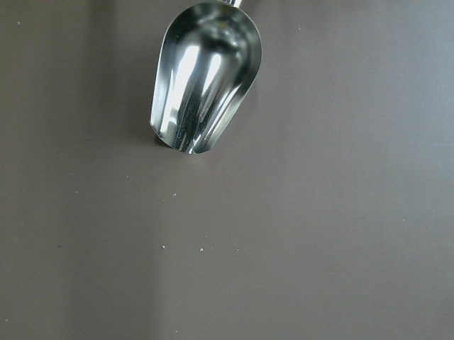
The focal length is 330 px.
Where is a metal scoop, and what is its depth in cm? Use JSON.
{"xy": [202, 78], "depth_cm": 32.9}
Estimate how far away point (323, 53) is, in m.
0.36
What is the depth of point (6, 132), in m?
0.34
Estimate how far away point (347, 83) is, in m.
0.36
